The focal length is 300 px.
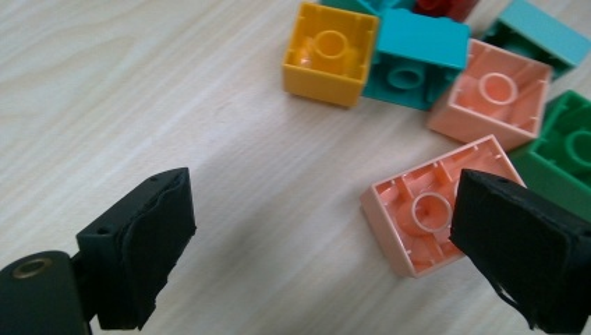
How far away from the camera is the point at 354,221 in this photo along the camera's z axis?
12.0 centimetres

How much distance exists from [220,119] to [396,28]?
79mm

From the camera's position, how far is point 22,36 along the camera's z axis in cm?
14.5

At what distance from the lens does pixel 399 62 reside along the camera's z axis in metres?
0.112

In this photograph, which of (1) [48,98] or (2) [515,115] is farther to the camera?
(1) [48,98]

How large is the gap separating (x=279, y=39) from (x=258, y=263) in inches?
3.99

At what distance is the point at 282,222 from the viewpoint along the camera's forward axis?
120 mm

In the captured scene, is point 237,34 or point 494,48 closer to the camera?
point 494,48

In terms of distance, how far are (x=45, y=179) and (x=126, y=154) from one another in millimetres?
34

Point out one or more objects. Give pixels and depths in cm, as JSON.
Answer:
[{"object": "salmon brick", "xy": [435, 205], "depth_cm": 10.3}]

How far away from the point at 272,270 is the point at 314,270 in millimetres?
16

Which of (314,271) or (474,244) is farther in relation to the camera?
(314,271)

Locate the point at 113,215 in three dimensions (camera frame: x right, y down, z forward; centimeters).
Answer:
(-4.0, 1.0, 6.5)

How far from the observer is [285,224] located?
12.0cm

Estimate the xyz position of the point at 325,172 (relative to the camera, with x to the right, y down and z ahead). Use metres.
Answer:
(0.012, 0.002, 0.126)

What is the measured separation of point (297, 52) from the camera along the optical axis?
0.399ft

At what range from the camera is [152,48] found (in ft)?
0.468

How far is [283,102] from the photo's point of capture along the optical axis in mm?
135
